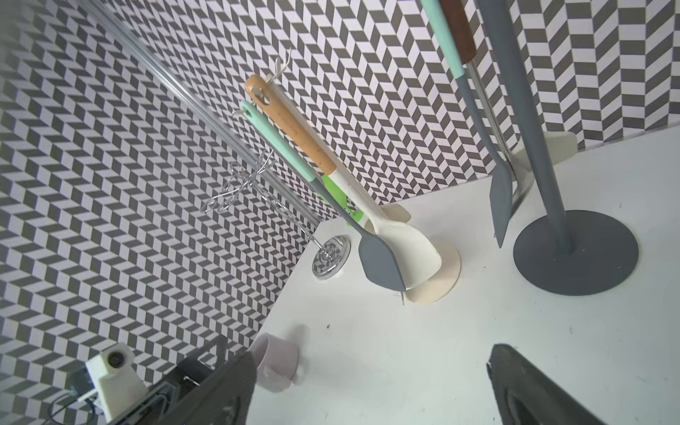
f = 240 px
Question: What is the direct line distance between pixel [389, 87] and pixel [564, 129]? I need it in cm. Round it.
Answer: Around 32 centimetres.

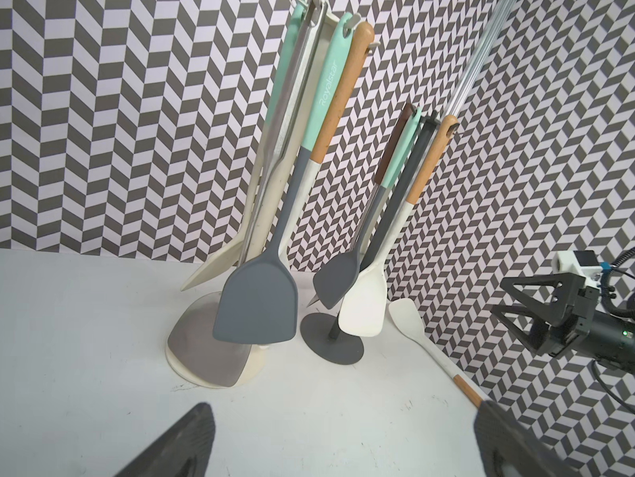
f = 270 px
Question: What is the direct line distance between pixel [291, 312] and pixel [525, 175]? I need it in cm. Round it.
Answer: Around 67 centimetres.

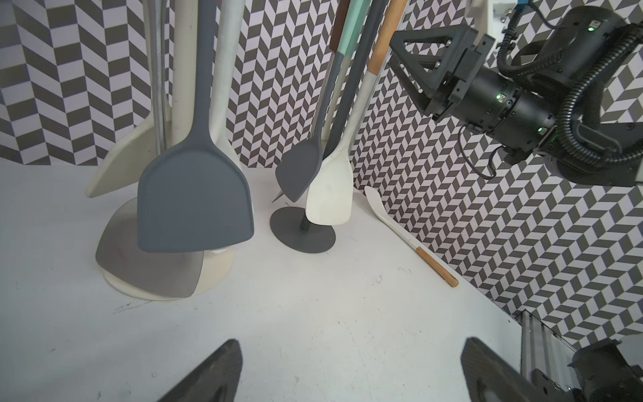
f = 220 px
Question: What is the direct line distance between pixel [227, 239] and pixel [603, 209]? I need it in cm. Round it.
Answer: Around 71 centimetres.

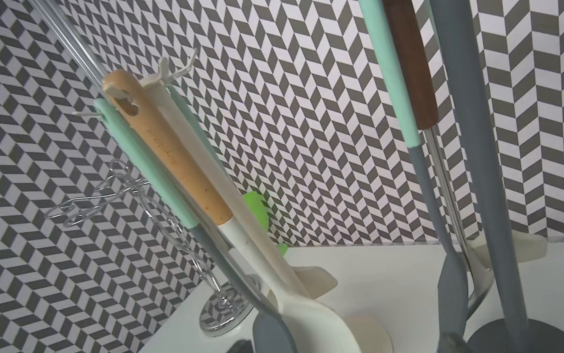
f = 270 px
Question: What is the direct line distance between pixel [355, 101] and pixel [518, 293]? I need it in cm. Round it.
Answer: Around 31 centimetres.

